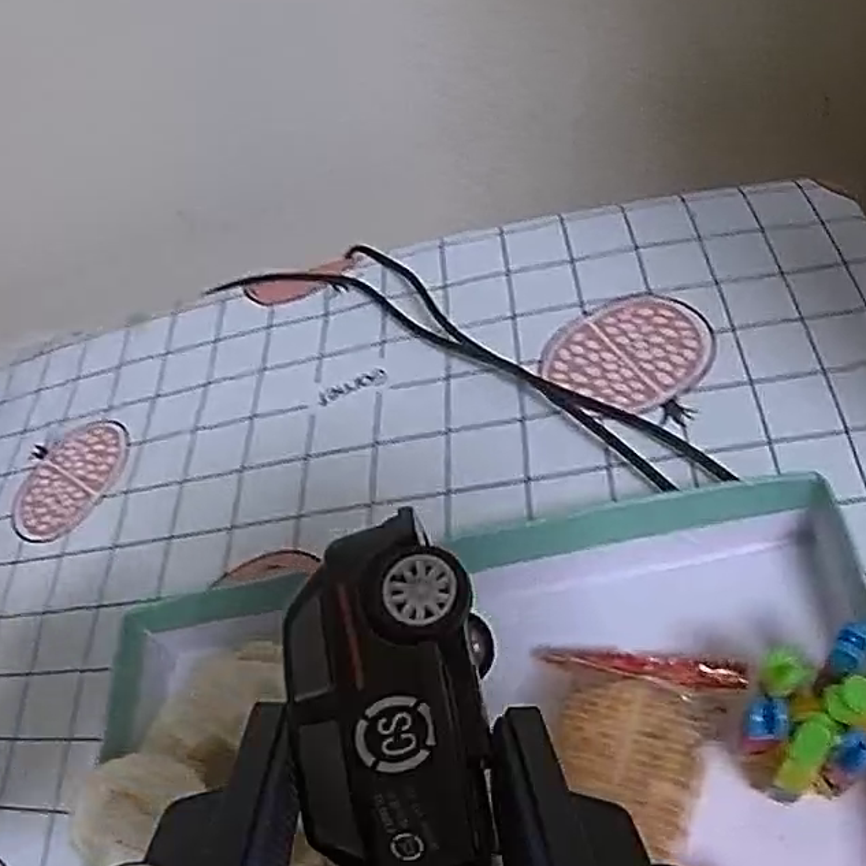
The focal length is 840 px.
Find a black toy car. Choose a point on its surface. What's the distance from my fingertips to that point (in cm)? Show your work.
Where the fingertips would meet: pixel (393, 740), depth: about 12.9 cm
Black toy car: pixel (389, 651), depth: about 10.5 cm
Ahead = object depth - fingertip depth = 10.5 - 12.9 = -2.4 cm
Right of the fingertips: about -0.1 cm
Down from the fingertips: about -1.8 cm
Total distance = sqrt(ahead^2 + right^2 + down^2) = sqrt((-2.4)^2 + (-0.1)^2 + (-1.8)^2) = 3.0 cm
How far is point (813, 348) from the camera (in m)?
0.283
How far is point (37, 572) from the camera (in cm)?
34.9
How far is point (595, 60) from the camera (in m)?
0.375
